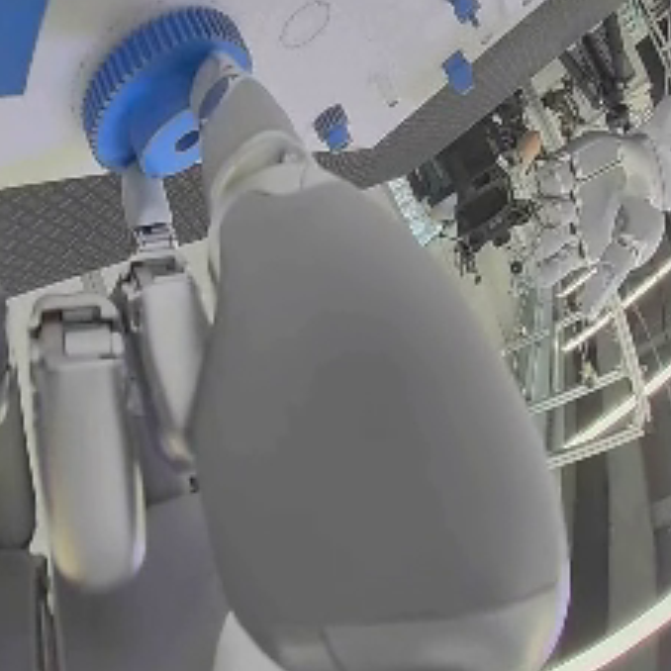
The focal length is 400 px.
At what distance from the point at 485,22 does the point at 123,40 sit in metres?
0.25

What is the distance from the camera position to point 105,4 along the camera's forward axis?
2.85 inches

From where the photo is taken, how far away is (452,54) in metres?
0.27

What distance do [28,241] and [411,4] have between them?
21.2 cm

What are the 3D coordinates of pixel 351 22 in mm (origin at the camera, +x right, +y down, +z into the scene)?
(11, -107, 152)

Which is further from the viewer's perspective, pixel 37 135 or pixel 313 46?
pixel 313 46

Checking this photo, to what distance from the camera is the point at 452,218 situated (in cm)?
186.2

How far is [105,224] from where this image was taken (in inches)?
7.69

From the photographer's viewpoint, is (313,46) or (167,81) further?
(313,46)

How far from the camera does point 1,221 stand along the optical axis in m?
0.13

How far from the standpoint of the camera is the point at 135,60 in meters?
0.09

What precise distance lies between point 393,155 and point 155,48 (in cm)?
42.0

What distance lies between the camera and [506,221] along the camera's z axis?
1824mm

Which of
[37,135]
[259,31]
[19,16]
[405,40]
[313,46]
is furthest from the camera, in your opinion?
[405,40]

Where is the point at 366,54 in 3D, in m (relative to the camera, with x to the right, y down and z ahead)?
(0.020, -0.116, 0.190)

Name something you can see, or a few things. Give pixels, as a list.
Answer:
- gear (164, 90)

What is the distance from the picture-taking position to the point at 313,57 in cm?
16.1

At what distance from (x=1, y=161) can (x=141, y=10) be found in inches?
2.53
